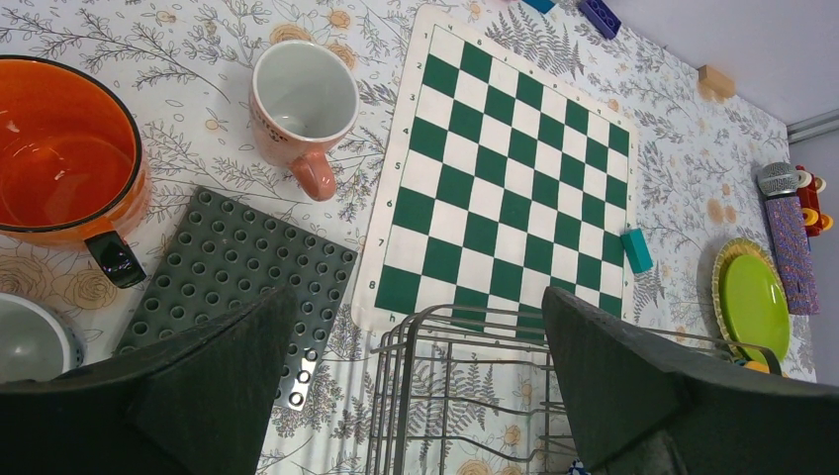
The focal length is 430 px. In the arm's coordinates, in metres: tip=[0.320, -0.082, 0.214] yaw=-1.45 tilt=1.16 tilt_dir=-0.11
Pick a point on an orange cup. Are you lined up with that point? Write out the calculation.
Orange cup: at (74, 167)
Going straight down, the gripper lands at: (296, 320)
Offset right in the picture ≈ -0.151 m
Offset up in the picture ≈ 0.095 m
Picture right, in the arm's axes = (cos(yaw), sin(yaw)) = (cos(-1.45), sin(-1.45)) = (0.121, -0.993)
Picture up, in the arm's axes = (-sin(yaw), cos(yaw)) = (0.993, 0.121)
Move = offset right × picture right + offset up × picture up = -0.151 × (0.121, -0.993) + 0.095 × (0.993, 0.121) = (0.076, 0.161) m
New position = tip + move = (0.320, -0.082) + (0.076, 0.161) = (0.396, 0.079) m
Length of the move = √(0.076² + 0.161²) = 0.178 m
Lined up (within 0.02 m)? 0.178 ≥ 0.02, so no
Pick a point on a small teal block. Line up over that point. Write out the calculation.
Small teal block: at (633, 237)
Going straight down, the gripper lands at: (296, 320)
Offset right in the picture ≈ 0.379 m
Offset up in the picture ≈ 0.103 m
Picture right, in the arm's axes = (cos(yaw), sin(yaw)) = (cos(-1.45), sin(-1.45)) = (0.121, -0.993)
Picture up, in the arm's axes = (-sin(yaw), cos(yaw)) = (0.993, 0.121)
Move = offset right × picture right + offset up × picture up = 0.379 × (0.121, -0.993) + 0.103 × (0.993, 0.121) = (0.148, -0.364) m
New position = tip + move = (0.320, -0.082) + (0.148, -0.364) = (0.468, -0.446) m
Length of the move = √(0.148² + (-0.364)²) = 0.393 m
Already lined up (within 0.02 m)? 0.393 ≥ 0.02, so no
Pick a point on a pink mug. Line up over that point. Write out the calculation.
Pink mug: at (304, 89)
Going straight down, the gripper lands at: (296, 320)
Offset right in the picture ≈ -0.015 m
Offset up in the picture ≈ 0.167 m
Picture right, in the arm's axes = (cos(yaw), sin(yaw)) = (cos(-1.45), sin(-1.45)) = (0.121, -0.993)
Picture up, in the arm's axes = (-sin(yaw), cos(yaw)) = (0.993, 0.121)
Move = offset right × picture right + offset up × picture up = -0.015 × (0.121, -0.993) + 0.167 × (0.993, 0.121) = (0.164, 0.035) m
New position = tip + move = (0.320, -0.082) + (0.164, 0.035) = (0.484, -0.047) m
Length of the move = √(0.164² + 0.035²) = 0.168 m
Already lined up (within 0.02 m)? 0.168 ≥ 0.02, so no
